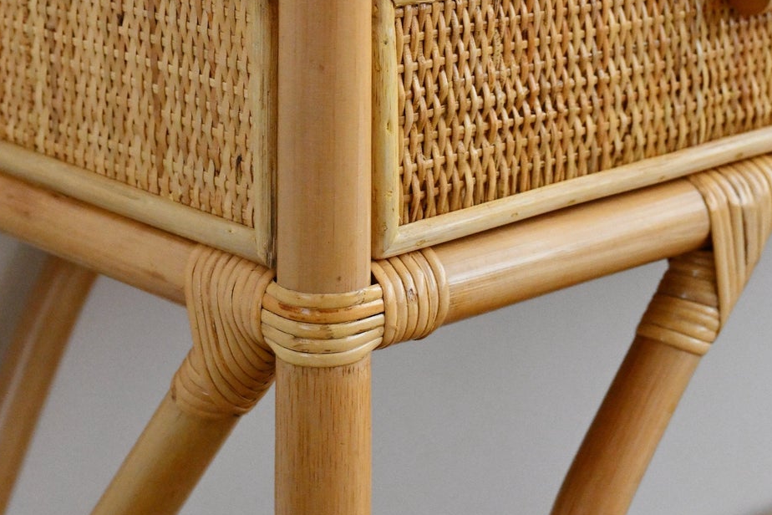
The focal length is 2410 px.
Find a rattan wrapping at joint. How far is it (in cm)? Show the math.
Position in the image: (223, 336)
Edges: (220, 418), (227, 253)
Span in the image = √((227 - 220)² + (418 - 253)²) = 165 px
Real span ≈ 6.1 cm
Distance from the camera = focal length · real span / span in the image = 2410 · 6.1 / 165 = 89.1 cm
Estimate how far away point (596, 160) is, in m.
0.934
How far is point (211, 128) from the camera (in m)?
0.881
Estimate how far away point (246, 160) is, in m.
0.867
